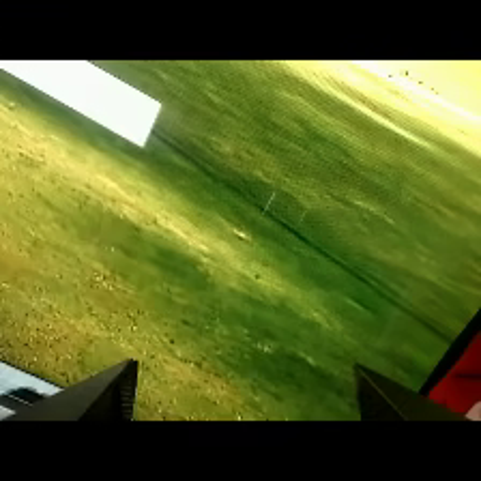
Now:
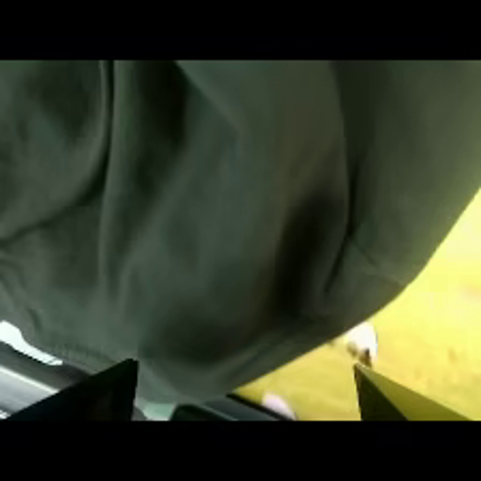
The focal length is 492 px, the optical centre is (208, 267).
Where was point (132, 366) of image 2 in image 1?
on the gripper
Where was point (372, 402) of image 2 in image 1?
on the gripper
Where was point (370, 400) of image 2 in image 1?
on the gripper
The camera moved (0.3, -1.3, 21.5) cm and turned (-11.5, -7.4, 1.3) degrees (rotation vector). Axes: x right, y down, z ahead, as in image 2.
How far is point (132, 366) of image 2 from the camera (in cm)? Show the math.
In image 1: it moves with the camera, so can't triangulate
Estimated depth: about 16.0 cm
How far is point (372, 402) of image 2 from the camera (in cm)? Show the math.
In image 1: it moves with the camera, so can't triangulate
Estimated depth: about 14.5 cm
